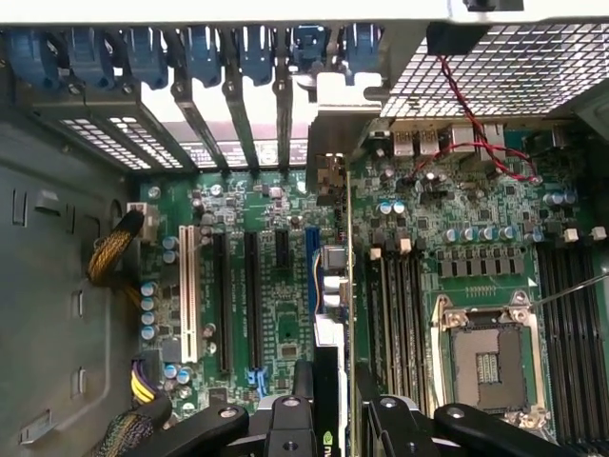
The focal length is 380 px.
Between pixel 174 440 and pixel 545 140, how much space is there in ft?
0.925

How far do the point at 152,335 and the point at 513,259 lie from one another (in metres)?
0.246

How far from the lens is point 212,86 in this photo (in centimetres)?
14.7

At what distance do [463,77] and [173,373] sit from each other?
237 mm

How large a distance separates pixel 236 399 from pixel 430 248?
16.6 centimetres

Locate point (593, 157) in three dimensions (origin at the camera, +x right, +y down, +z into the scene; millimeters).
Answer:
(209, -54, 267)

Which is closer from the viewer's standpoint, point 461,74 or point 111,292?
point 461,74

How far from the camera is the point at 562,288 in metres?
0.258

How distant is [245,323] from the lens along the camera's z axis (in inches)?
9.80

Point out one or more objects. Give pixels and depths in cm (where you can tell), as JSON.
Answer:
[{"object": "black cooler block", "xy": [326, 366], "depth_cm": 12.0}, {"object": "empty CPU socket", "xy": [486, 357], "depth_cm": 25.4}, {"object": "gpu", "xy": [345, 239]}]

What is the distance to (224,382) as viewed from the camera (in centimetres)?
24.5

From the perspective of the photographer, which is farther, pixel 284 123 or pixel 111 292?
pixel 111 292

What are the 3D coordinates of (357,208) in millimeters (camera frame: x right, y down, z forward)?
(37, -17, 262)

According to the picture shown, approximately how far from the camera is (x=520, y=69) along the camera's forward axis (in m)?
0.177

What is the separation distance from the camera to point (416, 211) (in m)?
0.263

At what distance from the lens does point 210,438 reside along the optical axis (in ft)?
0.275

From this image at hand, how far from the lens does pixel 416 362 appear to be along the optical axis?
0.251m

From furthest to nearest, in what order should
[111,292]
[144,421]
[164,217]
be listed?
1. [164,217]
2. [111,292]
3. [144,421]
